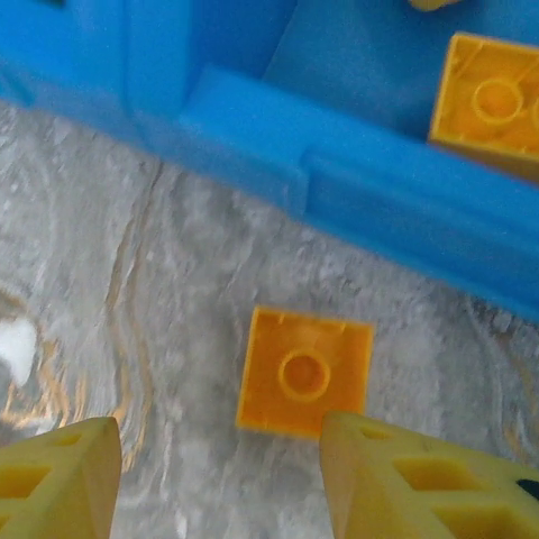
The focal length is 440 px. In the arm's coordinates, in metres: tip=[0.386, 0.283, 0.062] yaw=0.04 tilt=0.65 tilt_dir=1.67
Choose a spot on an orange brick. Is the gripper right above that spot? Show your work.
Orange brick: at (304, 371)
Going straight down, the gripper lands at: (227, 412)
Error right in the image ≈ 0.022 m
Error up in the image ≈ 0.013 m
Image right, in the arm's axes = (cos(yaw), sin(yaw)) = (cos(0.04), sin(0.04)) = (0.999, 0.040)
Image up, in the arm's axes = (-sin(yaw), cos(yaw)) = (-0.040, 0.999)
Move = error right · image right + error up · image up = 0.022 · (0.999, 0.040) + 0.013 · (-0.040, 0.999) = (0.021, 0.014) m
Goal = tip + move = (0.386, 0.283) + (0.021, 0.014) = (0.407, 0.297) m
Length of the move = √(0.021² + 0.014²) = 0.025 m
Lined up (within 0.02 m)? 0.025 ≥ 0.02, so no
